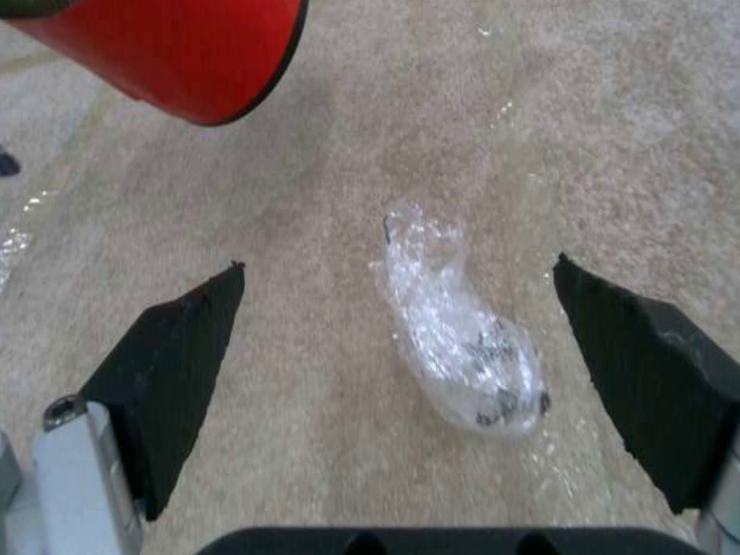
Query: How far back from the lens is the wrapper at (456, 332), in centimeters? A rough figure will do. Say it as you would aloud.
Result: Twenty-two centimetres.
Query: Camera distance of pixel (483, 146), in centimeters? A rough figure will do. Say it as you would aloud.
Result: Thirty-six centimetres.
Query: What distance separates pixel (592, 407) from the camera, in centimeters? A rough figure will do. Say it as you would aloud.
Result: Twenty-four centimetres.
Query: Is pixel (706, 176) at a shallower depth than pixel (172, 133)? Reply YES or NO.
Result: YES.
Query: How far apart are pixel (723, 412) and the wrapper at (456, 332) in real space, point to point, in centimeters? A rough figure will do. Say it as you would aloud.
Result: Fifteen centimetres.
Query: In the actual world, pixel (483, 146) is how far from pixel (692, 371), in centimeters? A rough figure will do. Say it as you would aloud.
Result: Thirty-one centimetres.
